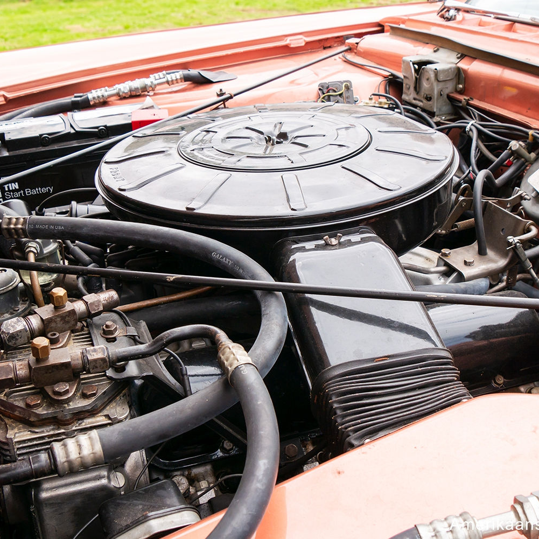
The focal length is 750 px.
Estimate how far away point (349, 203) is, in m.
0.771
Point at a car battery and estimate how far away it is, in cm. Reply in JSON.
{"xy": [54, 145], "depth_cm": 111.1}
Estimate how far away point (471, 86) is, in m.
1.181
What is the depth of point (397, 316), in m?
0.711
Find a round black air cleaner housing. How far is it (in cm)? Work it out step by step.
Location: (285, 173)
Opposite edges: (98, 173), (452, 173)
Size in pixels = 452 - 98 = 354 px
Actual size: about 39.6 cm
Depth = focal length * actual size / size in pixels = 750 * 39.6 / 354 = 83.9 cm
